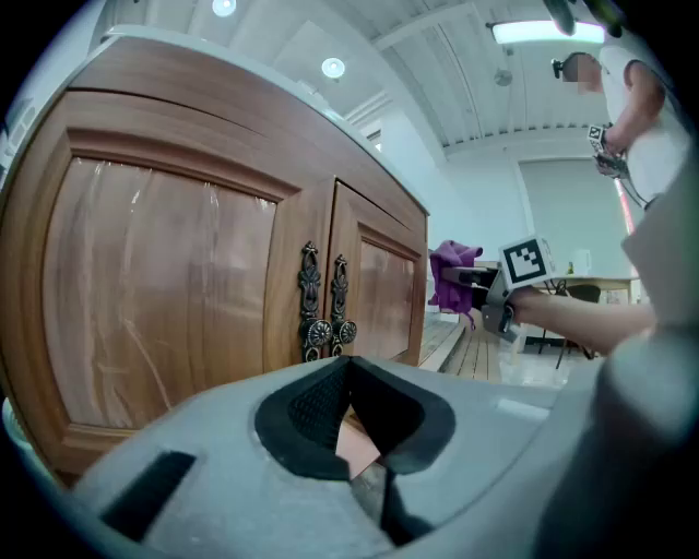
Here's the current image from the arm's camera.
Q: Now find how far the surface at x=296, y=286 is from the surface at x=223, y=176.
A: 10 centimeters
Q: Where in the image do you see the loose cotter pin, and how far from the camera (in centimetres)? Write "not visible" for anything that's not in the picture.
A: not visible
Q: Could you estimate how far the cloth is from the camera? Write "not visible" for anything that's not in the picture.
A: 28 centimeters
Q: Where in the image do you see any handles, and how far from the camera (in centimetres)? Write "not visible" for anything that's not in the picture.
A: x=318, y=332, 12 centimeters
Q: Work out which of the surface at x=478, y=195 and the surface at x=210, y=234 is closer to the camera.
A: the surface at x=210, y=234
